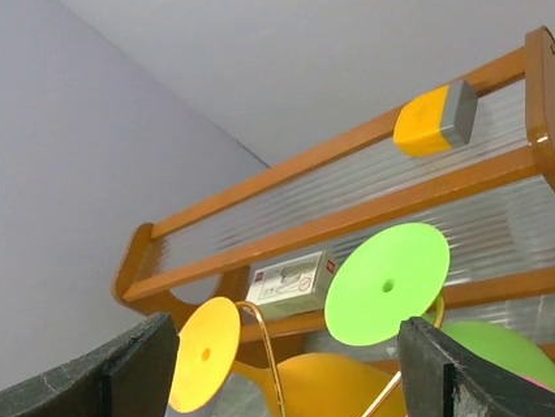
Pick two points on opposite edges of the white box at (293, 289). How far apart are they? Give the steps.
Physical size ≈ 6.1 cm
Edges: (285, 262), (300, 312)
Size in the image = √((300 - 285)² + (312 - 262)²) = 52 px
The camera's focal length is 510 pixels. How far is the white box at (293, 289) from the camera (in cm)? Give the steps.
Depth = focal length × physical size / size in the image = 510 × 6.1 / 52 = 59.8 cm
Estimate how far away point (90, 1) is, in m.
0.716
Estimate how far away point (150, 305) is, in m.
0.606
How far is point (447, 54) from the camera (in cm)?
59.2
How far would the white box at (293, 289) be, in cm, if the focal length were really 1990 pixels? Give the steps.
Depth = focal length × physical size / size in the image = 1990 × 6.1 / 52 = 233.4 cm
